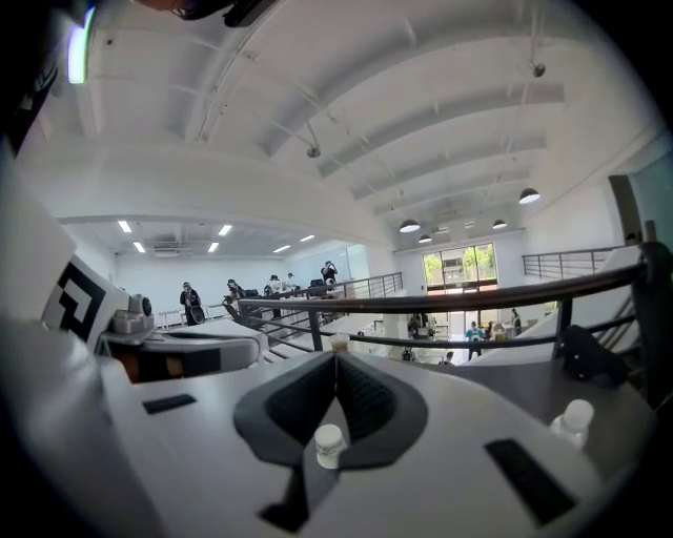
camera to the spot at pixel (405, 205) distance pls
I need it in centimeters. 503 cm
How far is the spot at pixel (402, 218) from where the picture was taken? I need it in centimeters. 617 cm
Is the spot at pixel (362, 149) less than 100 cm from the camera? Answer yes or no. No
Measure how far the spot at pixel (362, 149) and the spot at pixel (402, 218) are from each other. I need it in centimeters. 398 cm
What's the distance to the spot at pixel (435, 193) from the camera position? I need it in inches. 173 in
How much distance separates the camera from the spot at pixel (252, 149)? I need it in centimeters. 215 cm
